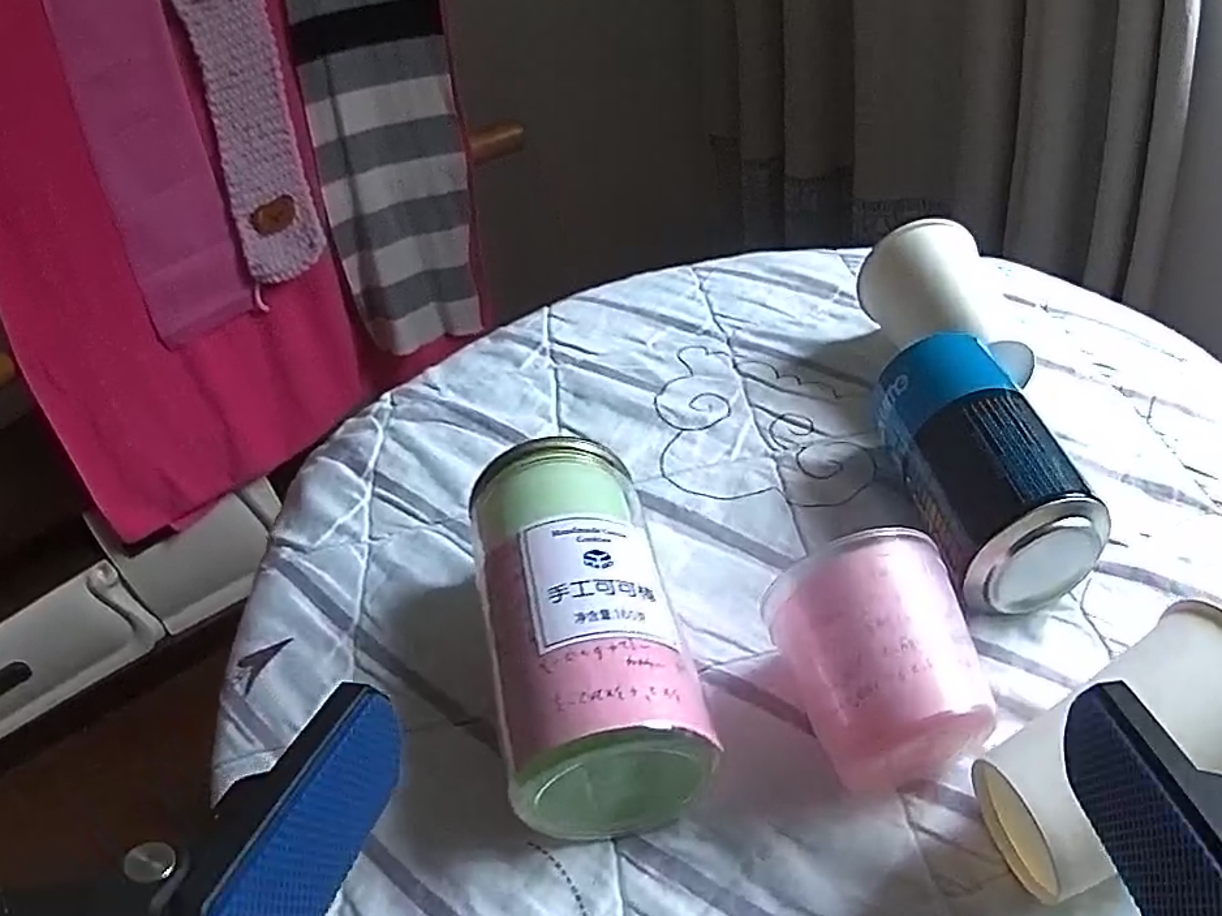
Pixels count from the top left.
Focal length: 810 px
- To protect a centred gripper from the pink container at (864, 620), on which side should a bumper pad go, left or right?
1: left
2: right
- 2
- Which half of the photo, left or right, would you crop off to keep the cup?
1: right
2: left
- 2
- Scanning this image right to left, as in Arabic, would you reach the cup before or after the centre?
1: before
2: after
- 1
